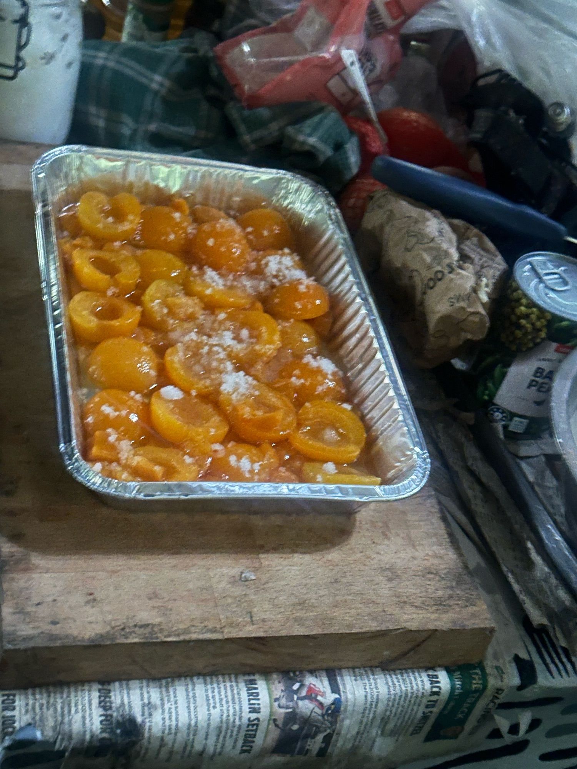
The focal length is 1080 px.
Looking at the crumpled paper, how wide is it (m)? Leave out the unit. 0.081
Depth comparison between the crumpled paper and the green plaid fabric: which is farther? green plaid fabric
